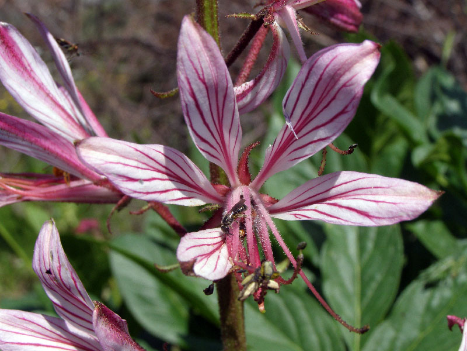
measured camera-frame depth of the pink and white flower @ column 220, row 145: 4.3 inches
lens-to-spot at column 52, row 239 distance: 4.1 inches
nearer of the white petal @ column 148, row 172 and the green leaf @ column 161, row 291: the white petal
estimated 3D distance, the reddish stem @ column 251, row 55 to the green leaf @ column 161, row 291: 2.7 inches
